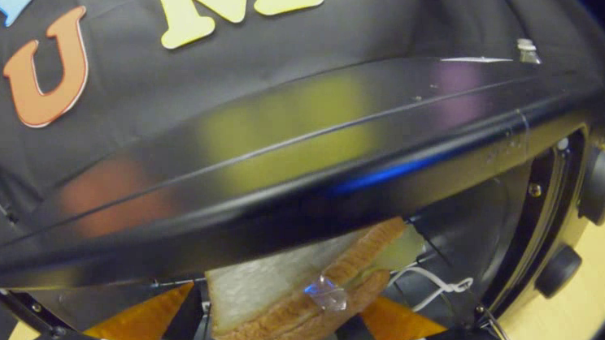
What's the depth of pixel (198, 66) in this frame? I'd say 17.4 inches.
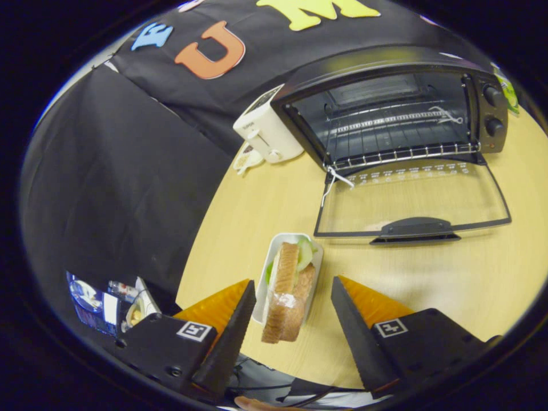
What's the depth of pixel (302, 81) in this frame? I'd say 7.6 inches.
